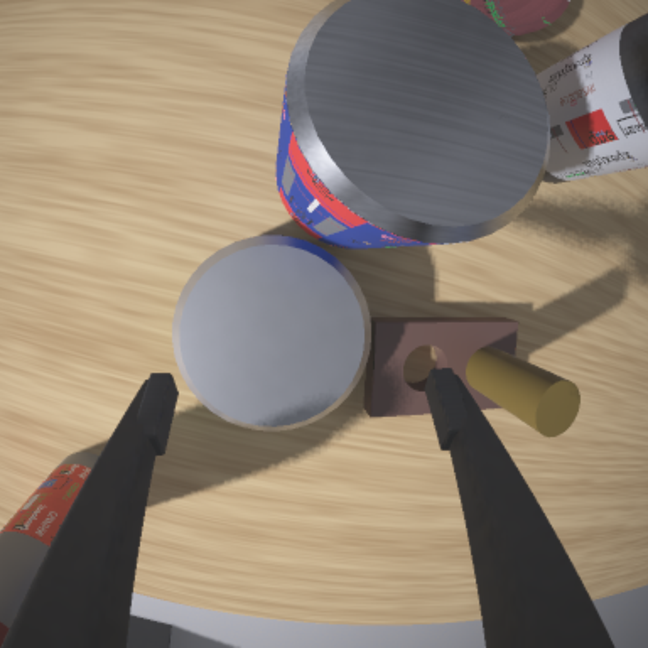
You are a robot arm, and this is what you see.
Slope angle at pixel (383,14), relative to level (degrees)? 0 deg.
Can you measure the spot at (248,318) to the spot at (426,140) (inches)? 4.0 in.
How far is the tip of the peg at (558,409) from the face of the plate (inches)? 2.5 in.
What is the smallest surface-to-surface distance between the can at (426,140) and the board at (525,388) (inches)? 1.4 in.
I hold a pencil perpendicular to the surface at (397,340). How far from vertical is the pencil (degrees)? 0 deg.
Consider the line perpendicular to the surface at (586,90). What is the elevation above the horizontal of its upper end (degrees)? 0 deg.
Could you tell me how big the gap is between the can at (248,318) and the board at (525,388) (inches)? 0.2 in.
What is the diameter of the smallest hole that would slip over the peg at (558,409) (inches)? 0.9 in.
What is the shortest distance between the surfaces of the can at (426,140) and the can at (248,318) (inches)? 0.2 in.
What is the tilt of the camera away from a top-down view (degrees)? 12 deg.
